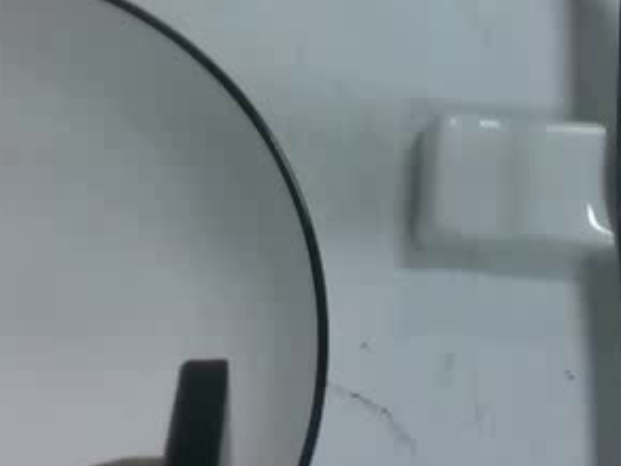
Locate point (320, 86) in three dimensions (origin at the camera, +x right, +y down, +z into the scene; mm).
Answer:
(2, -36, 315)

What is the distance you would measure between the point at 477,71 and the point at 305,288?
0.072m

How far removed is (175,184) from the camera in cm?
30.7

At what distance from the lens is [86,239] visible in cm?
30.6

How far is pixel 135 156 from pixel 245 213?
0.100ft

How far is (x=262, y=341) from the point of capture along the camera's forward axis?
0.302 m

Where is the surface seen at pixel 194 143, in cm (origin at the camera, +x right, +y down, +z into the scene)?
(-2.8, -2.1, 30.7)

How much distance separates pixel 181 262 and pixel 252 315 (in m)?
0.021

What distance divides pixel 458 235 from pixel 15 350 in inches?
4.19

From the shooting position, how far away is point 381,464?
0.302m

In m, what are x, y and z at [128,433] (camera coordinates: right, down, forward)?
(-0.042, 0.046, 0.299)

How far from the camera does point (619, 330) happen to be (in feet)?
1.008

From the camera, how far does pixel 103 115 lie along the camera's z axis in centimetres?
31.0

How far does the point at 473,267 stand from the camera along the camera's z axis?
0.309 meters

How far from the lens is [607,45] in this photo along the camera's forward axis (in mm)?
318

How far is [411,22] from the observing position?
31.8 centimetres

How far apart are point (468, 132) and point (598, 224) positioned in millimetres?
36

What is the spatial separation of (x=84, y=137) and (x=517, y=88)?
0.107 meters
